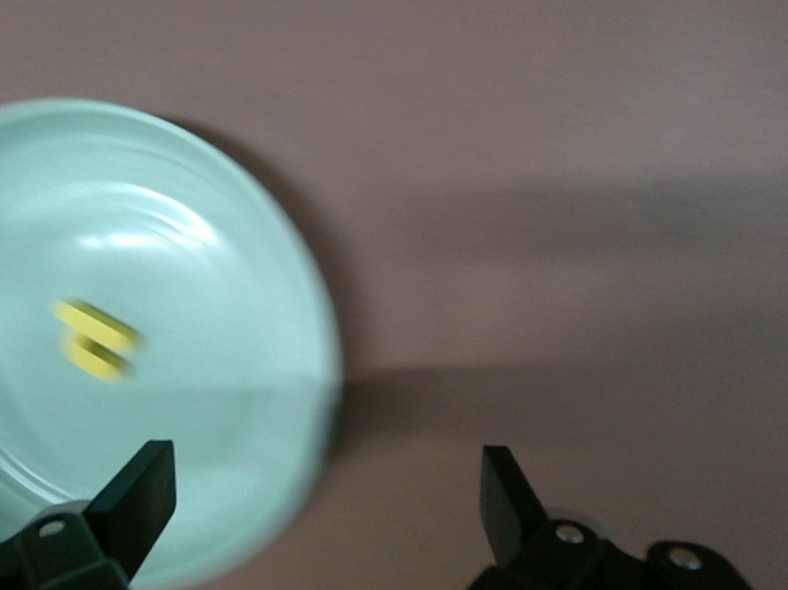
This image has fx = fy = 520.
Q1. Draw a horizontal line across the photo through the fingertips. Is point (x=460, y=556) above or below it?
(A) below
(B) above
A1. (A)

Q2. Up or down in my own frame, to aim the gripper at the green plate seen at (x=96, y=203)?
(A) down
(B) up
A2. (B)

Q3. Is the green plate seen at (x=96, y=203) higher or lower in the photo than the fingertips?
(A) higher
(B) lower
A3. (A)

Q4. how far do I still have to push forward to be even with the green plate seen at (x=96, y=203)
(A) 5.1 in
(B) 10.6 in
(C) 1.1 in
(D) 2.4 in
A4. (D)

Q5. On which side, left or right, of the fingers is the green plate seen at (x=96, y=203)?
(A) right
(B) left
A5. (B)

